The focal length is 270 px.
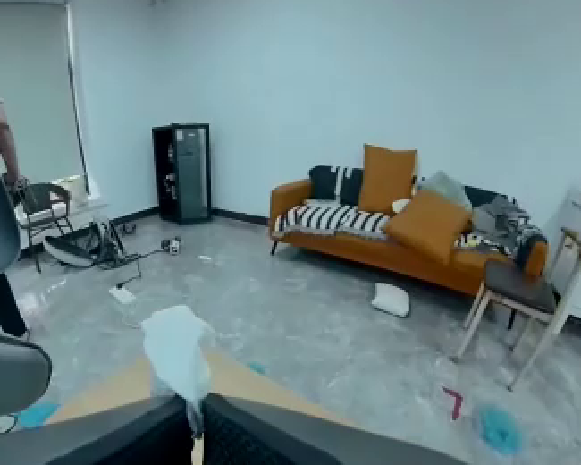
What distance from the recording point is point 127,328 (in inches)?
44.27

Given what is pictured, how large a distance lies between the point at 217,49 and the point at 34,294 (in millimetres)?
2701

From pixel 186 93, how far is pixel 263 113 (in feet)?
3.174

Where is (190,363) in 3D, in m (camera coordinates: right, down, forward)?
(-0.037, 0.051, 0.092)

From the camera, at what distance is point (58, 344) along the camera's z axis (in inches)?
35.65

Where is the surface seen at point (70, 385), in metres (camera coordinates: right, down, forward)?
(-0.848, 0.622, 0.731)

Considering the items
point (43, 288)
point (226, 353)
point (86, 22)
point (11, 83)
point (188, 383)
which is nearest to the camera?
point (188, 383)

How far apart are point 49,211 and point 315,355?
2.399 m

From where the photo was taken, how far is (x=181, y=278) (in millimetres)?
1661

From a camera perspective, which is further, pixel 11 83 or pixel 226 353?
pixel 11 83

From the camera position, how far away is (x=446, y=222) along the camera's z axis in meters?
1.543

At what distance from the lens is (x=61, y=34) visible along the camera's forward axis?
1.726 m

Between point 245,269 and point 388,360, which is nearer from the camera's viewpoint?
point 388,360

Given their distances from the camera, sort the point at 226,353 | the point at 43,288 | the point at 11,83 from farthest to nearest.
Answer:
the point at 11,83
the point at 43,288
the point at 226,353

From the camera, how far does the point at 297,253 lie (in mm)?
2185

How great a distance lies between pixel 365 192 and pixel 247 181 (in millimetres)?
1190

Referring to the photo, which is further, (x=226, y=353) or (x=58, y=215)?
(x=58, y=215)

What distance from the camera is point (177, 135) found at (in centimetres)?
240.3

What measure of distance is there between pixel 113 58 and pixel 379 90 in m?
2.505

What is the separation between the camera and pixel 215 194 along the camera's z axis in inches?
113.91

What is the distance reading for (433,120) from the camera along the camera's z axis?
191.6 cm

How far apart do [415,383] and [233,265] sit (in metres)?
1.331

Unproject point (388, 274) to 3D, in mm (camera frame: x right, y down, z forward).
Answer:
(704, 284, 1967)
